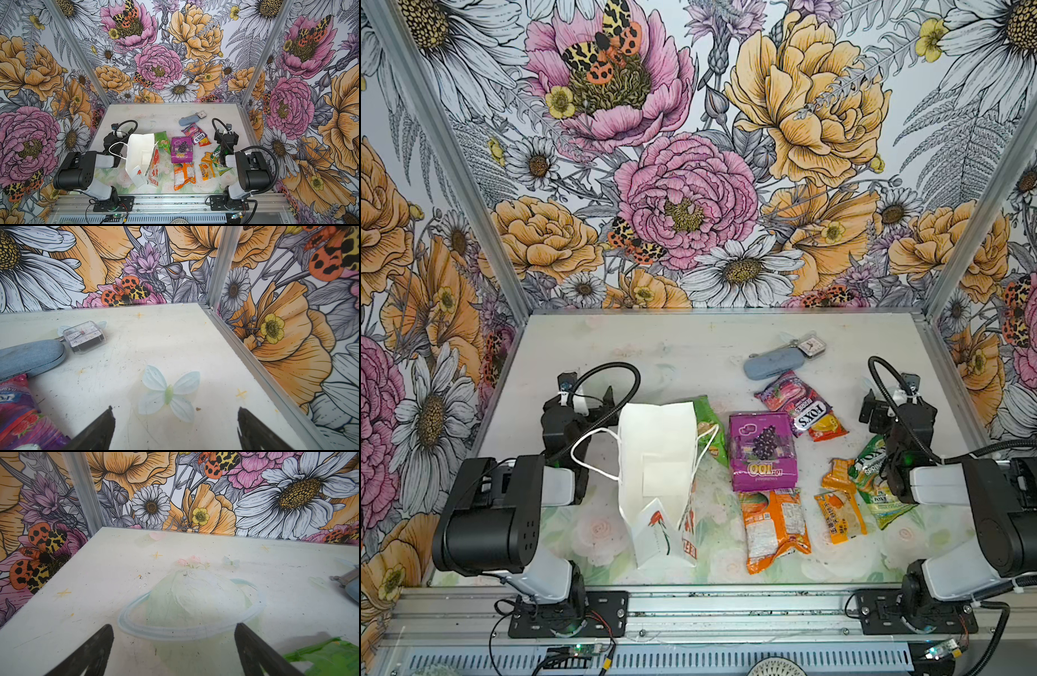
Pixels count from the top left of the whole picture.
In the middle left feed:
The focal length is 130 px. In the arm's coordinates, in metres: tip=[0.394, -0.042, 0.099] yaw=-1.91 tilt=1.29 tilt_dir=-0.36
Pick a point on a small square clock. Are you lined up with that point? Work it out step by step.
Small square clock: pixel (84, 338)
Spot straight below the gripper: (170, 445)
Error right in the image ≈ -0.171 m
Error up in the image ≈ 0.155 m
Image right, in the arm's axes = (cos(yaw), sin(yaw)) = (cos(-1.91), sin(-1.91)) = (-0.333, -0.943)
Image up, in the arm's axes = (-sin(yaw), cos(yaw)) = (0.943, -0.333)
Move = error right · image right + error up · image up = -0.171 · (-0.333, -0.943) + 0.155 · (0.943, -0.333) = (0.203, 0.110) m
New position = tip + move = (0.394, -0.042) + (0.203, 0.110) = (0.597, 0.068) m
Length of the move = √(0.203² + 0.110²) = 0.231 m
Lined up (within 0.02 m)? 0.231 ≥ 0.02, so no
